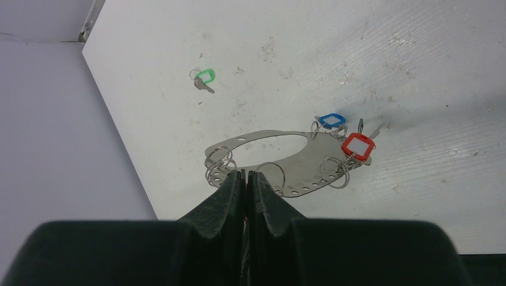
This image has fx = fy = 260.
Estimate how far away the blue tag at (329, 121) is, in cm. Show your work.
Physical size ≈ 3.2 cm
Edges: (321, 124), (344, 117)
Size in the image = √((344 − 321)² + (124 − 117)²) = 24 px
Depth = focal length × physical size / size in the image = 260 × 3.2 / 24 = 34.7 cm
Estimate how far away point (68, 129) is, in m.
0.71
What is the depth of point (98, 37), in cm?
70.6
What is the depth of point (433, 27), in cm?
27.1
